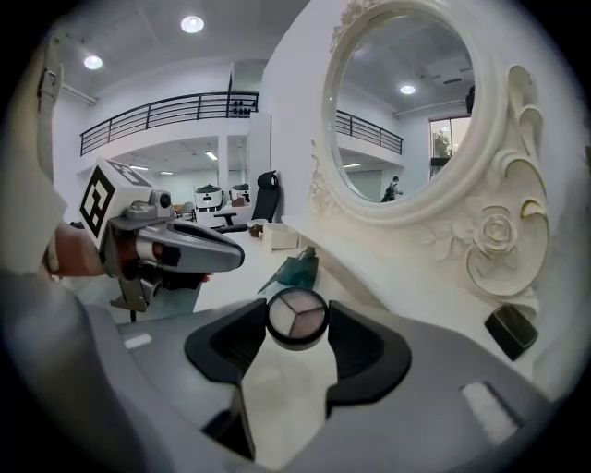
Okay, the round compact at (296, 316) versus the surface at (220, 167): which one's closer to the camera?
The nearer one is the round compact at (296, 316).
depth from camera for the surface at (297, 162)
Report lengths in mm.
It's about 760 mm away.
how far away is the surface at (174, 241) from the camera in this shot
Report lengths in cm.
Depth: 10.1 cm.
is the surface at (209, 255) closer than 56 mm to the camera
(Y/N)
N
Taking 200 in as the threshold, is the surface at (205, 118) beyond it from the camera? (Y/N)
N
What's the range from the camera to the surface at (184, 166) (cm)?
I'd say 324.3 cm.
